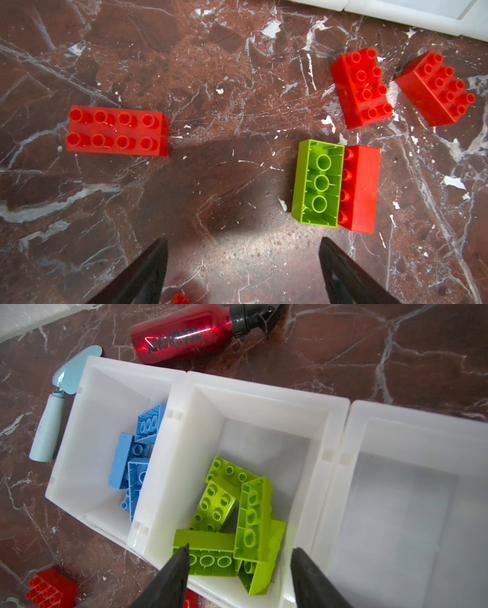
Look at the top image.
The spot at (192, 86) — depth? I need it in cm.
15.4 cm
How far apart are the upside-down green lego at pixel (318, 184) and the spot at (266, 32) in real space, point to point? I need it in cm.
14.2 cm
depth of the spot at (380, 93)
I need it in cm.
15.0 cm
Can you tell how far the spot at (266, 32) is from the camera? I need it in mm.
166 mm
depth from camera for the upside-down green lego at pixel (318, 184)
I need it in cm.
14.6 cm
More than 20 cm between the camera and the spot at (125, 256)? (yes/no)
no
